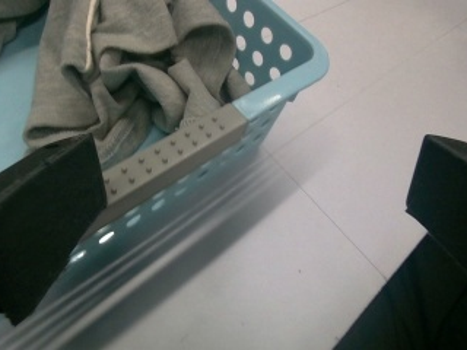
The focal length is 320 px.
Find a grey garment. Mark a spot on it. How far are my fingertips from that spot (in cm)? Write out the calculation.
Where the fingertips would meet: at (246, 161), depth: about 10.8 cm
Grey garment: at (136, 54), depth: about 18.9 cm
Ahead = object depth - fingertip depth = 18.9 - 10.8 = 8.1 cm
Right of the fingertips: about -6.2 cm
Down from the fingertips: about -6.7 cm
Straight-line distance = sqrt(ahead^2 + right^2 + down^2) = sqrt(8.1^2 + (-6.2)^2 + (-6.7)^2) = 12.2 cm
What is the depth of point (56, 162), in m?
0.07
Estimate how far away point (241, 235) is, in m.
0.18
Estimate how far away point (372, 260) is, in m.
0.20
